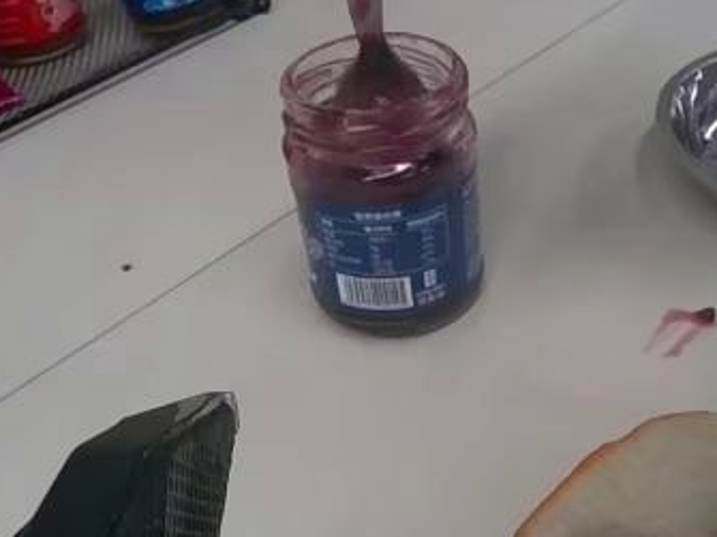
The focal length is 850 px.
Question: Say how far point (x=144, y=458) is from the spoon at (x=356, y=3). Answer in a sentence.
Answer: In the real scene, point (x=144, y=458) and the spoon at (x=356, y=3) are separated by 18.6 centimeters, point to point.

Question: Please give distance of point (x=352, y=63) from point (x=341, y=356). Answer in a sentence.
Answer: Measured in 3D, the distance from point (x=352, y=63) to point (x=341, y=356) is 9.0 centimeters.

Question: Camera-to-spoon at (x=356, y=3) range? Answer in a sentence.
Answer: From the viewpoint of this photo, the spoon at (x=356, y=3) is 23.9 centimeters away.

Question: So is point (x=506, y=212) further from the camera than 50 centimeters, would you say?
Answer: Nope.

Question: For my depth test, please say which of point (x=328, y=155) and point (x=144, y=458) is the farther object. Answer in a sentence.
Answer: Given point (x=328, y=155) and point (x=144, y=458), the farther one from the lens is point (x=328, y=155).

Question: Point (x=341, y=356) — depth? Tell me briefly.
Answer: The depth of point (x=341, y=356) is 27.1 centimeters.

